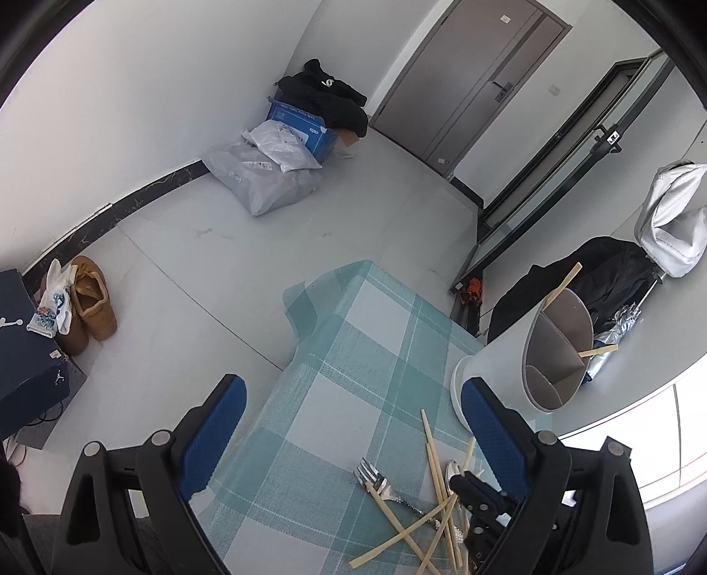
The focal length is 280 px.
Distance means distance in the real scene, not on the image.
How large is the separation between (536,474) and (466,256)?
1.649 meters

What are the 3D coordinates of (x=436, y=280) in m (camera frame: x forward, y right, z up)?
(1.236, 0.377, 0.033)

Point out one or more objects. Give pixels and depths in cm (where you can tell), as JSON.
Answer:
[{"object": "dark shoebox", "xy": [17, 349]}, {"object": "holder", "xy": [533, 358], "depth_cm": 26.5}, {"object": "blue box", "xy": [298, 127], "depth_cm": 106.0}]

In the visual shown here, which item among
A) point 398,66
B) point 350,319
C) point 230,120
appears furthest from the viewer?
point 398,66

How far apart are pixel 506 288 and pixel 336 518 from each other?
1.095 meters

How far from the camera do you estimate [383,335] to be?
0.318m

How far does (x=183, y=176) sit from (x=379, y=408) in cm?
102.2

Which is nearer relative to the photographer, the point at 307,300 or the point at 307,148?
the point at 307,300

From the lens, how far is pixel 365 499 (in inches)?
7.60

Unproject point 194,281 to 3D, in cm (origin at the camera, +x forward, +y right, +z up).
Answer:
(69.0, -44.2, 2.2)

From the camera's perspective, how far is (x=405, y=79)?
6.197 feet

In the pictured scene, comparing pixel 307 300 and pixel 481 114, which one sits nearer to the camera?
pixel 307 300

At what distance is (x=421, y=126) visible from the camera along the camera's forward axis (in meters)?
2.111

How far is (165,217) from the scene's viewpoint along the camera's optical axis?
2.469 ft

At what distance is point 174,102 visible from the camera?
57.1 cm

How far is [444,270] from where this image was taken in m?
1.325

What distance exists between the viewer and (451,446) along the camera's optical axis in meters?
0.268

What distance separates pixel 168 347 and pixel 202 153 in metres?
0.733
